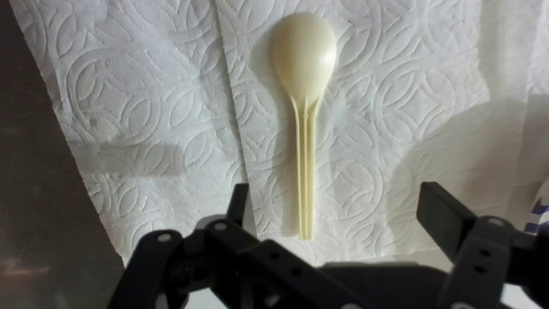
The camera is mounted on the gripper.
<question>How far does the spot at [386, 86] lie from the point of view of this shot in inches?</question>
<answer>approx. 7.6 inches</answer>
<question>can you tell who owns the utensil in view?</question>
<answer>No, the photo doesn't show who it belongs to.</answer>
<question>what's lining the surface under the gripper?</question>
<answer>Embossed white paper towel</answer>
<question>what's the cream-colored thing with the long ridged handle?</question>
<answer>It's a spoon, probably plastic.</answer>
